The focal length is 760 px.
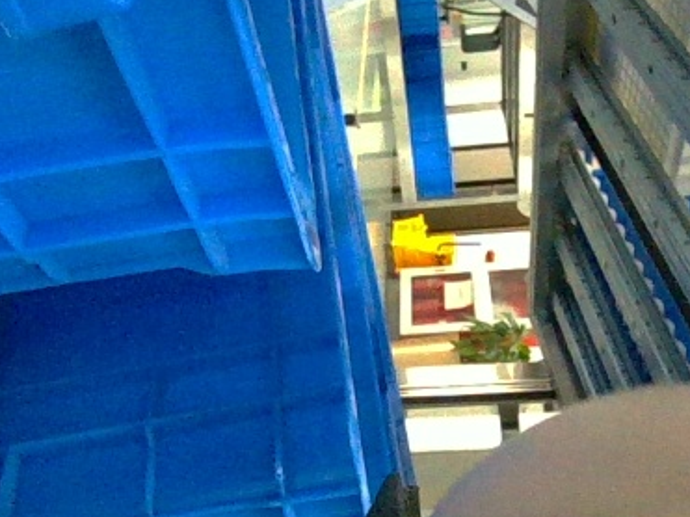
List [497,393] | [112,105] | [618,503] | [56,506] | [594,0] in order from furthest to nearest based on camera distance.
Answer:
1. [497,393]
2. [594,0]
3. [56,506]
4. [112,105]
5. [618,503]

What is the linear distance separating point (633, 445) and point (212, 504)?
0.694ft

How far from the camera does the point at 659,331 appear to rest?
87.2cm

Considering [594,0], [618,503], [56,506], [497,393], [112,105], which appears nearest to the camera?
[618,503]

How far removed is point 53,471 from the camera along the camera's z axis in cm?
27.4

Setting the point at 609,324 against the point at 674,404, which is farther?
the point at 609,324

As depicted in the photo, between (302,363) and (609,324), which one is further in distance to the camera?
(609,324)

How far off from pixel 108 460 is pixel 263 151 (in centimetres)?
14.5

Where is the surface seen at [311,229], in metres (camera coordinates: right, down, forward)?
(-0.010, -0.008, 0.234)

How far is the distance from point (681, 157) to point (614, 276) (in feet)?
0.71

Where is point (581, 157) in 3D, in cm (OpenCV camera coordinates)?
(34.2, -14.4, 108.3)

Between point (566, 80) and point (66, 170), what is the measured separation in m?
0.95

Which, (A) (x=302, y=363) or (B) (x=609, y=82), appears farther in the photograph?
(B) (x=609, y=82)

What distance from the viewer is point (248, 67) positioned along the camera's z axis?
175 millimetres

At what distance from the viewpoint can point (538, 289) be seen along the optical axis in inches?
50.59

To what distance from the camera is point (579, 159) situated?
1.09 m

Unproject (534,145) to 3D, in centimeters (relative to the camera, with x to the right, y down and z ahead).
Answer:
(27.1, -15.7, 107.2)

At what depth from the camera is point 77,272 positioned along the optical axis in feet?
0.74

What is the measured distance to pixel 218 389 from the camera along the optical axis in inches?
11.28

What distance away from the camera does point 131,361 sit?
11.88 inches

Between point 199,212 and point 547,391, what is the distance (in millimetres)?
1146

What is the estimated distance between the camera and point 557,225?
1.20 m

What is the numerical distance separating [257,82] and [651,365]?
813 millimetres
